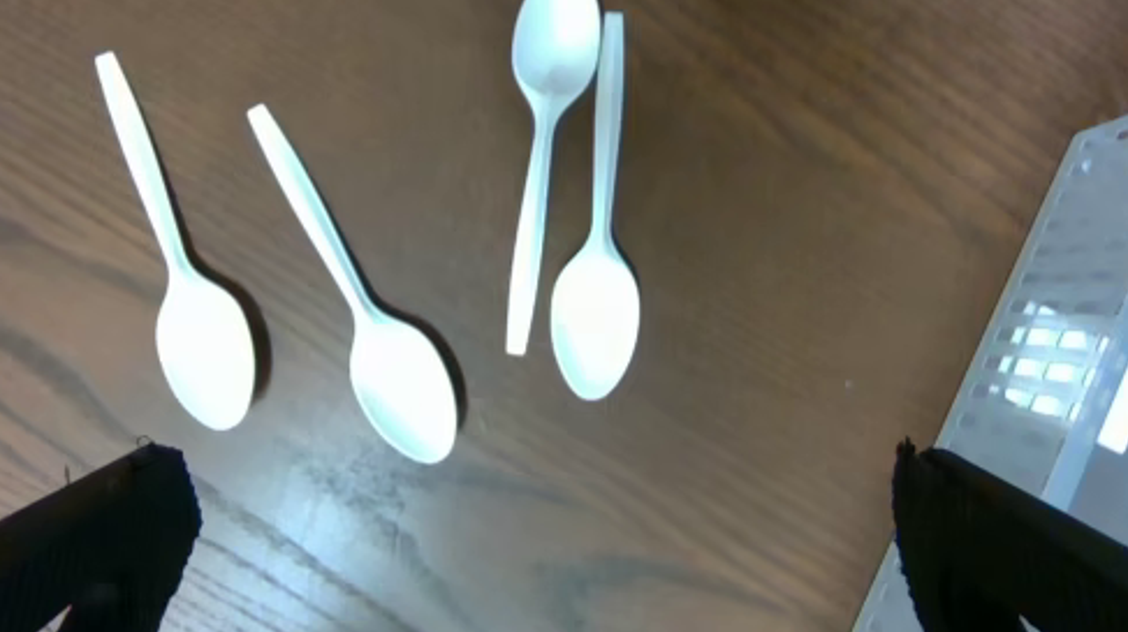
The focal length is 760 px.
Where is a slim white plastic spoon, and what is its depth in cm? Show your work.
Position in the image: (594, 295)
Endpoints: (595, 84), (595, 399)
Apparent size = 399 - 84 = 315 px
Actual size ≈ 13.6 cm
Depth = focal length · actual size / apparent size = 760 · 13.6 / 315 = 32.8 cm
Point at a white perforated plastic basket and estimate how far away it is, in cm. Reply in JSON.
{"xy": [1094, 394], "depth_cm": 24.9}
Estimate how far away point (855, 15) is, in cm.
34.5
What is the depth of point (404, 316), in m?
0.323
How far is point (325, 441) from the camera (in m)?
0.318
